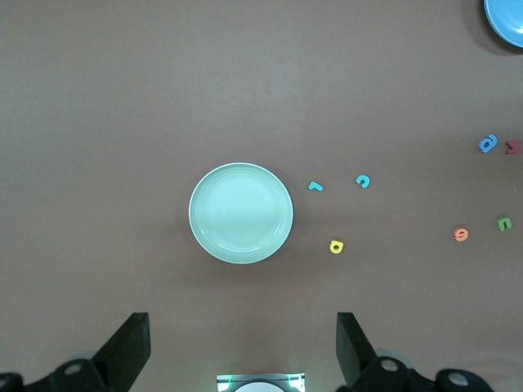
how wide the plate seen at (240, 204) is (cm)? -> approximately 19.8 cm
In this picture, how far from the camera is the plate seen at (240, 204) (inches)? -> approximately 24.5 in
